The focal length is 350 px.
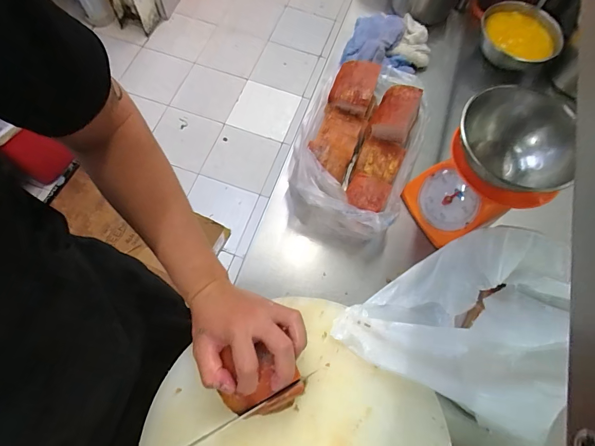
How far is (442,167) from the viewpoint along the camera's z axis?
60.4 cm

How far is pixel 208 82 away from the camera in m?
1.710

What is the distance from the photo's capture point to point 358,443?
42.3cm

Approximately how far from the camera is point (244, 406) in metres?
0.396

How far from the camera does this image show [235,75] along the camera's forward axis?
5.572 feet

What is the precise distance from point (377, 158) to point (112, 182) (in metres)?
0.427

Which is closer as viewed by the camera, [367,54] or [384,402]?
[384,402]

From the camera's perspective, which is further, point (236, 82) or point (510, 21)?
point (236, 82)

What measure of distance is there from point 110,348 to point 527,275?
1.697 ft

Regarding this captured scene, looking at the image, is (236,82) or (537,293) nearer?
(537,293)

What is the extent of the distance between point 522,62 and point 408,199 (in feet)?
1.256

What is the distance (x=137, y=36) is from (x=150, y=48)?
7.7 cm

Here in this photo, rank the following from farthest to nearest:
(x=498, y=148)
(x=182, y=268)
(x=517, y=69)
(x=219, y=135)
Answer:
(x=219, y=135) → (x=517, y=69) → (x=498, y=148) → (x=182, y=268)

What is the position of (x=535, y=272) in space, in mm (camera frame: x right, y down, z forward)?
(315, 65, 470)

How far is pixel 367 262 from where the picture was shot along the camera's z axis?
62.5cm

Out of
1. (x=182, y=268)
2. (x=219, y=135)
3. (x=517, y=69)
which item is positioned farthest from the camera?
(x=219, y=135)

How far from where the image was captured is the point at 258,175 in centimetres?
160.5

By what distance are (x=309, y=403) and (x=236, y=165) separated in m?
1.309

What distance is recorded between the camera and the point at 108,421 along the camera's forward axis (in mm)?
370

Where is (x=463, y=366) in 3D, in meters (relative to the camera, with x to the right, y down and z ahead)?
(0.198, 0.172, 0.424)

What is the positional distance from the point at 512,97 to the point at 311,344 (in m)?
0.438

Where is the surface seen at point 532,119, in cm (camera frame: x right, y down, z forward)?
(32.5, -14.3, 49.0)

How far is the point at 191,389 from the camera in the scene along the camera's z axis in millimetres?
437
